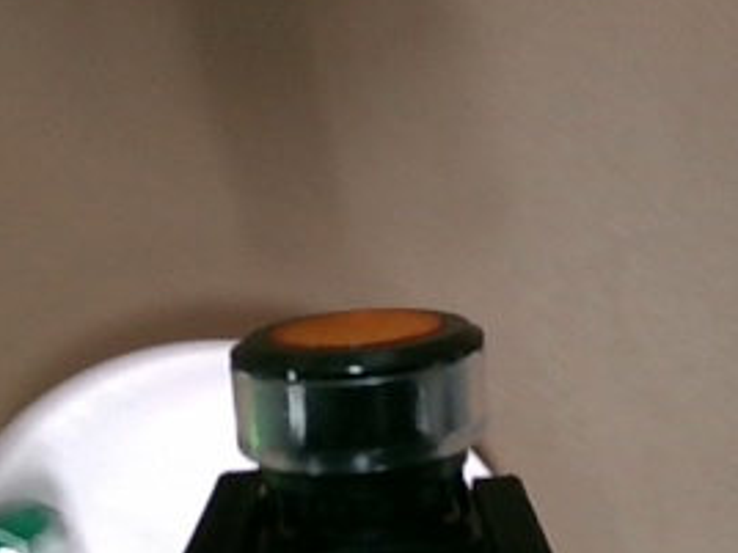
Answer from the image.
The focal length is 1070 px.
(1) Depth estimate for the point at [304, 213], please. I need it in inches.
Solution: 12.8 in
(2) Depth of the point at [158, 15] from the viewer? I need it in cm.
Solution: 31.6 cm
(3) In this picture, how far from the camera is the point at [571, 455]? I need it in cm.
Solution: 33.8 cm
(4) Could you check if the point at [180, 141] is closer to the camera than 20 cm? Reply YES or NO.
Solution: NO
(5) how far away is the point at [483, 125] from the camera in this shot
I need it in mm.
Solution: 317 mm
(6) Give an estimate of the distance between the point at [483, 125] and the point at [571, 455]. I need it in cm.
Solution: 10.7 cm
